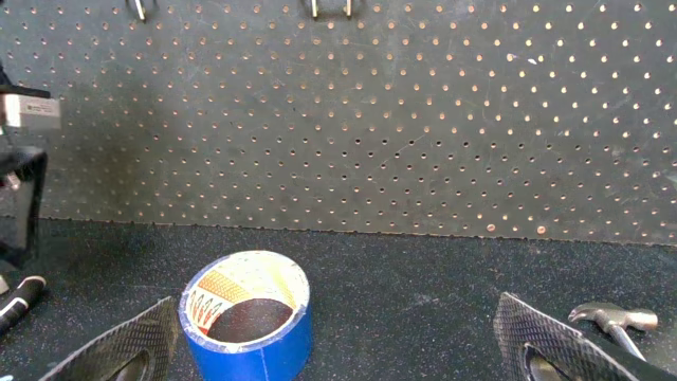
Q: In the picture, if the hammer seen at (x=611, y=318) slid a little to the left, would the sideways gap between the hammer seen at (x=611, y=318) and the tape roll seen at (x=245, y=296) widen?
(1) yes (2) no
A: 2
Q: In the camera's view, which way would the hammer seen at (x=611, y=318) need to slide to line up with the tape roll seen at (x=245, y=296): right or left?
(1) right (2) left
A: 2
